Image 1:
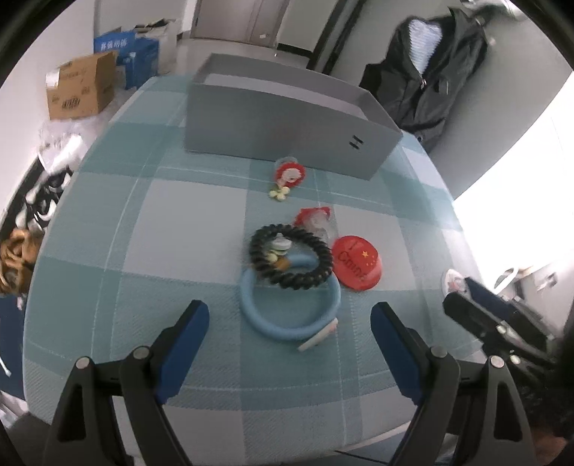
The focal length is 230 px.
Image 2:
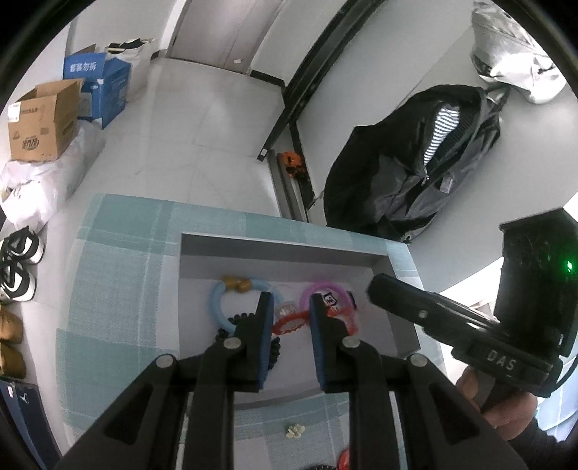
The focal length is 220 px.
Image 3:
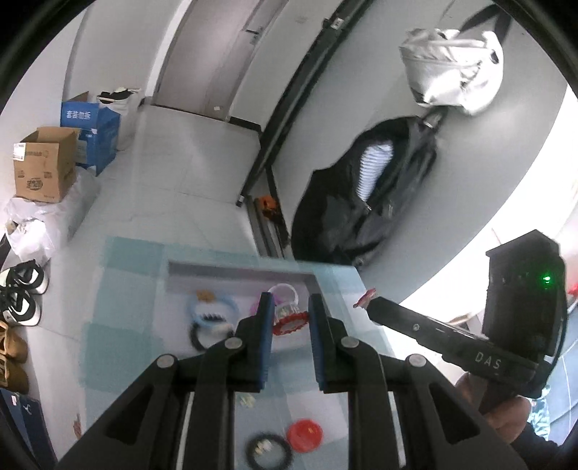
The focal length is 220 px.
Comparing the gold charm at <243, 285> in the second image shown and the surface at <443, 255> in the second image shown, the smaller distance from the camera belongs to the gold charm at <243, 285> in the second image shown.
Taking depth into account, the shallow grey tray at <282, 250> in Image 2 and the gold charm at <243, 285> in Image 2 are 4.6 centimetres apart.
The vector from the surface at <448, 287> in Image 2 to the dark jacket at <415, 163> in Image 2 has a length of 26.1 centimetres.
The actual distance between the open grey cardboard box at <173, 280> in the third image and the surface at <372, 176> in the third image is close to 39.4 centimetres.
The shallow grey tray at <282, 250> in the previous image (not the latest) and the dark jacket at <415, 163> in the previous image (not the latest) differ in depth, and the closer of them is the shallow grey tray.
